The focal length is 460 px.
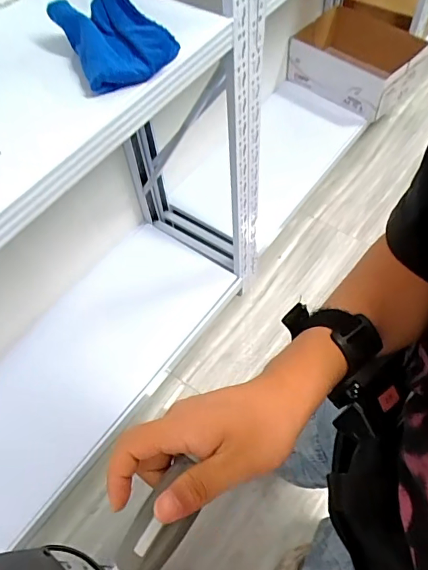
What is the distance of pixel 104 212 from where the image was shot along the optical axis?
138.1cm

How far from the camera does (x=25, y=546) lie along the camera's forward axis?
1116 millimetres

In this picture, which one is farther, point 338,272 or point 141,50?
point 338,272

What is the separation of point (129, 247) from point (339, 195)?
0.863m

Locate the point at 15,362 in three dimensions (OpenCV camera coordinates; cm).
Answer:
(-57.3, 22.5, 133.2)

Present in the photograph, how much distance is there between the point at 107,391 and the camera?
1.460m

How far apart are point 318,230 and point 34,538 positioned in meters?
1.318

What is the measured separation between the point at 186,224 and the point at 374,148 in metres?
0.854

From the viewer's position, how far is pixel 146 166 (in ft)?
4.597

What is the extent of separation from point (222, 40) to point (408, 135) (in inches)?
54.44

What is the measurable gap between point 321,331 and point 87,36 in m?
0.639

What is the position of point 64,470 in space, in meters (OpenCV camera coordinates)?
(-0.453, 0.564, 1.381)

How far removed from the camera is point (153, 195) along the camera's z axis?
1.532 m

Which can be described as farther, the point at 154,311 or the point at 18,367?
the point at 154,311

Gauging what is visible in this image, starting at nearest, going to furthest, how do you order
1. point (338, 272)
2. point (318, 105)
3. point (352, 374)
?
point (352, 374) < point (338, 272) < point (318, 105)

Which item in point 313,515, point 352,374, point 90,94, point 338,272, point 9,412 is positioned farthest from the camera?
point 338,272

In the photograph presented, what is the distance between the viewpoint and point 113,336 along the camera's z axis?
1449 mm

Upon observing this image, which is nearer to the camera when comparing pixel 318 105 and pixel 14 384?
pixel 14 384

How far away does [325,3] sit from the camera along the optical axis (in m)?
1.842

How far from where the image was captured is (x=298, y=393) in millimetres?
297

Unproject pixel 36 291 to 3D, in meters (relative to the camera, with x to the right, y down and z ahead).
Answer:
(-0.501, 0.021, 1.309)

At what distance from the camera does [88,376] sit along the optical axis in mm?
1434

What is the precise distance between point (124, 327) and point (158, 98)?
83.7cm
